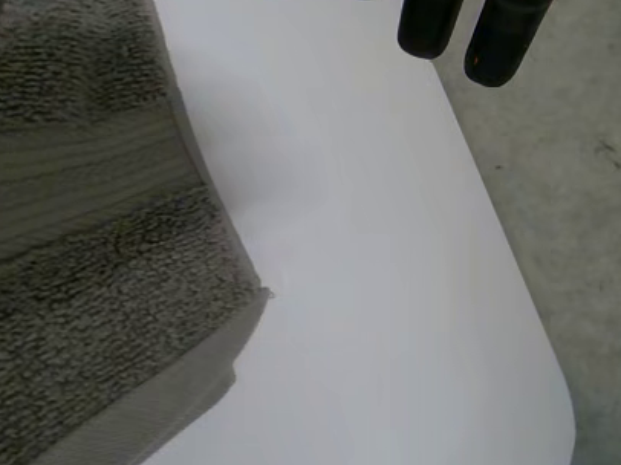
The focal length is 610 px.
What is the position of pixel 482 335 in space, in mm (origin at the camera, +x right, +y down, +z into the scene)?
(133, 80, 491)

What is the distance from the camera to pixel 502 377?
1.634ft

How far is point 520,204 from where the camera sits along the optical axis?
0.59m

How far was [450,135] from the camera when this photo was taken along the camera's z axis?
56.8 centimetres

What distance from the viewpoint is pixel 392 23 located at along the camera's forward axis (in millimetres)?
537

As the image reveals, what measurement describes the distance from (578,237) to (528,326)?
0.306ft

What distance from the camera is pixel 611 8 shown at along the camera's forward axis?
1.674ft

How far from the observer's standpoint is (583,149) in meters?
0.55

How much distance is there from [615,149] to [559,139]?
0.148ft

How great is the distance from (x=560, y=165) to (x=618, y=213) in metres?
0.06

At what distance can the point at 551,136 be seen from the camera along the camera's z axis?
0.56 meters

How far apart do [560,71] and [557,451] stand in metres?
0.33

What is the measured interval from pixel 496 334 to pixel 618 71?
0.24 m

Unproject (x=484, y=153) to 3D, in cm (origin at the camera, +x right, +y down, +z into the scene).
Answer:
(16.5, -7.6, 59.3)

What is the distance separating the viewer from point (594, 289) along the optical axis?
585mm

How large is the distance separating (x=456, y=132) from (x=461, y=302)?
7.16 inches

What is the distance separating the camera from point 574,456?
639mm

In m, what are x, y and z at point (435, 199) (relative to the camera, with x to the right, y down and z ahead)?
(0.099, -0.027, 0.497)
